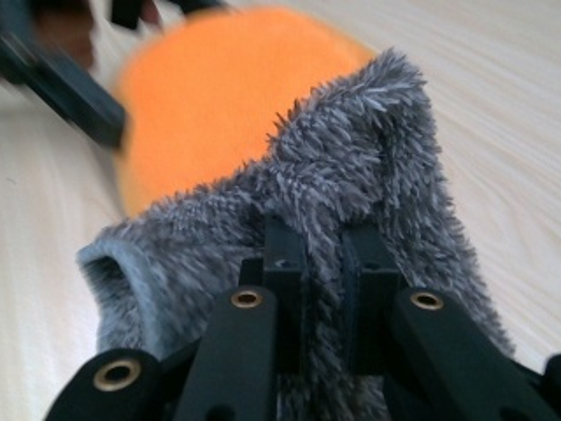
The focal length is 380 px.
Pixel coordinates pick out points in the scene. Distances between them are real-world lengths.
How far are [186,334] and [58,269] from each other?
134mm

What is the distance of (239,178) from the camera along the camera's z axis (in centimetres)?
10.3

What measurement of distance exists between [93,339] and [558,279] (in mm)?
206

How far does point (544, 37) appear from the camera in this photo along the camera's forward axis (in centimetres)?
30.7

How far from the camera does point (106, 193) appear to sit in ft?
0.724

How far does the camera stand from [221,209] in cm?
9.9

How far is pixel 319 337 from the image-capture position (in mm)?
84

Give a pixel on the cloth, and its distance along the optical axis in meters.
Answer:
[344,176], 0.094 meters

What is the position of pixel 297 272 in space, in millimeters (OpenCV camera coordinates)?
(3, 12, 73)

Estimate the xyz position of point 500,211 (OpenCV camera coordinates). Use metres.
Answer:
(0.113, 0.000, 0.196)

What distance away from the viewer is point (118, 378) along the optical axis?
5.7 centimetres

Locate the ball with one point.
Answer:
(213, 86)

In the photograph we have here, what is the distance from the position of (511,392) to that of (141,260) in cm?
7.7

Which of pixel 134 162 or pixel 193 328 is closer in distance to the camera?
pixel 193 328

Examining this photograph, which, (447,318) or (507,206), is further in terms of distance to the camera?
(507,206)

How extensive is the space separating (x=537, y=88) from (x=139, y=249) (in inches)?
11.29

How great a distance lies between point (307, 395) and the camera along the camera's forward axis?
0.268 ft

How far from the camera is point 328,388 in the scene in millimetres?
83

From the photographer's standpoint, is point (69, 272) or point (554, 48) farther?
point (554, 48)
